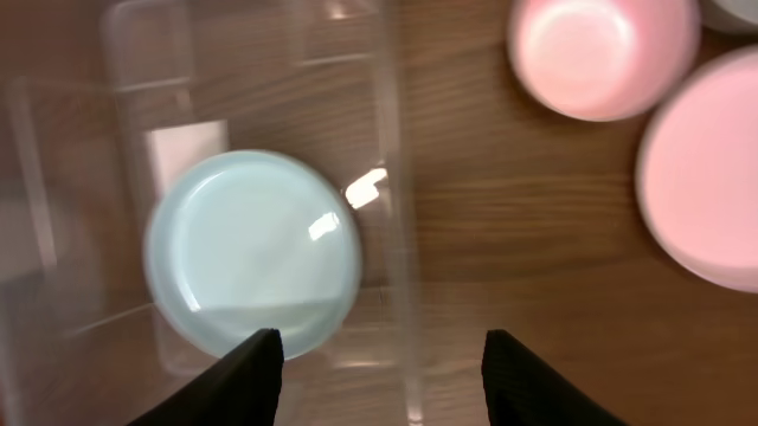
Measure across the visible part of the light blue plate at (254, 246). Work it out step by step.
Actual span ≈ 19.1 cm
Opposite edges: (146, 255), (360, 255)
Apparent span = 360 − 146 = 214 px
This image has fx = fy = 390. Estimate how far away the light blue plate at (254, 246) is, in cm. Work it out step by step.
Distance = focal length × actual span ÷ apparent span = 390 × 19.1 ÷ 214 = 34.8 cm
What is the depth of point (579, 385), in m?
0.347
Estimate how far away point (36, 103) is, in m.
0.372
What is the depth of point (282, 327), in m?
0.347
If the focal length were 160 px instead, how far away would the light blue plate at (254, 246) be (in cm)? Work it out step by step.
Distance = focal length × actual span ÷ apparent span = 160 × 19.1 ÷ 214 = 14.3 cm
